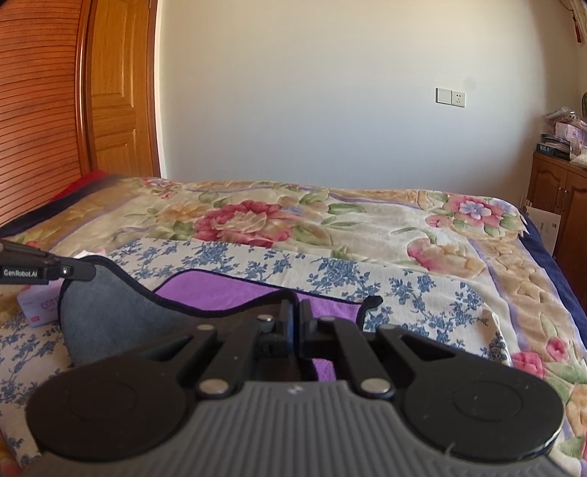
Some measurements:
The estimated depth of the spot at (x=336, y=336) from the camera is 86 millimetres.
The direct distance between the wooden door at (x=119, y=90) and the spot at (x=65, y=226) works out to 1279 millimetres.
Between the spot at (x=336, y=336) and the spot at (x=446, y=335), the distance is 265 millimetres.
